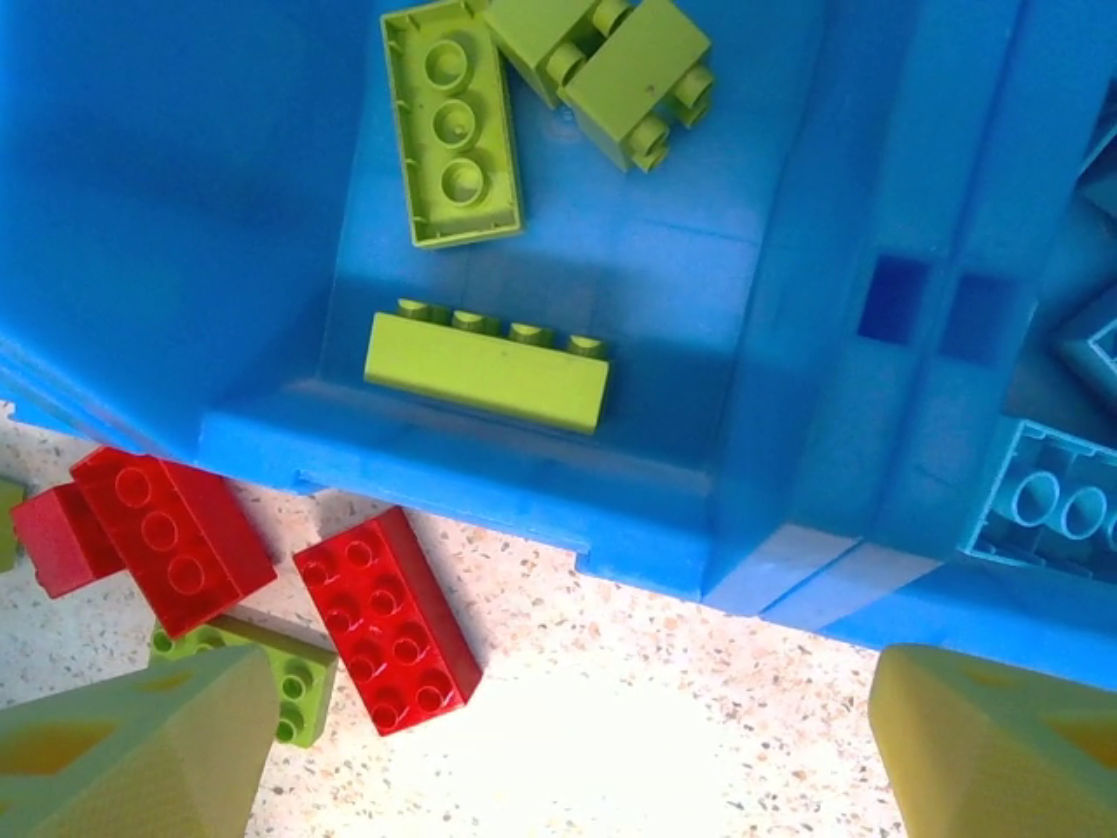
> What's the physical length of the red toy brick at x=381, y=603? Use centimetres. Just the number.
6.2
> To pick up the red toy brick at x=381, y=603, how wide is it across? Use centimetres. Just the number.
3.5
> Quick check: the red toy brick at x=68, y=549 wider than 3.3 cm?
No
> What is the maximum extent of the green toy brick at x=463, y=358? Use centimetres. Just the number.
6.3
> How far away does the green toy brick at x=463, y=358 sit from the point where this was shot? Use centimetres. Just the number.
17.7
